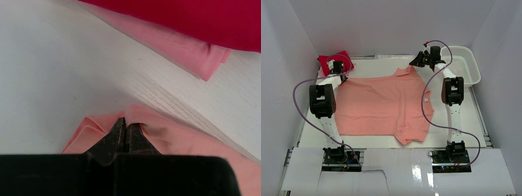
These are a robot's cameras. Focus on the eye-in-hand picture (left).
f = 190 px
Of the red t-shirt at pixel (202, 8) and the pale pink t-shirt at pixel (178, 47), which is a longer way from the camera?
pale pink t-shirt
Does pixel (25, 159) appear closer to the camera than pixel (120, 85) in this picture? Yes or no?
yes
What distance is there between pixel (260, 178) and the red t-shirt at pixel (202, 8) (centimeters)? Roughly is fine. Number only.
18
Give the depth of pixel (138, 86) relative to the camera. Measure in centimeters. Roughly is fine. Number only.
18
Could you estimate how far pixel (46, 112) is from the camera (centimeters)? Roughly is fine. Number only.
17
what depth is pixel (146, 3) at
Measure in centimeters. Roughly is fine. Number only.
13
